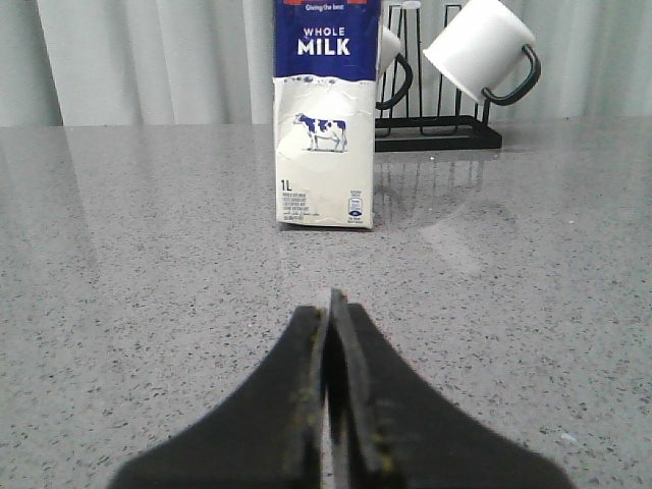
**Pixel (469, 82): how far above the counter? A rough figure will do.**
~8 centimetres

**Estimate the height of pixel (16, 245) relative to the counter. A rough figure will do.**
~0 centimetres

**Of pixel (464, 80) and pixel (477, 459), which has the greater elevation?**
pixel (477, 459)

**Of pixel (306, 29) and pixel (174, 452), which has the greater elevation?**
pixel (306, 29)

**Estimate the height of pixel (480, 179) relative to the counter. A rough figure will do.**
~0 centimetres

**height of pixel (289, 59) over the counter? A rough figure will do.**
~13 centimetres

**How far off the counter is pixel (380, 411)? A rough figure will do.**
~10 centimetres

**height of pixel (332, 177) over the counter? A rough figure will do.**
~4 centimetres

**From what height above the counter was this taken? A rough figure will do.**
~16 centimetres

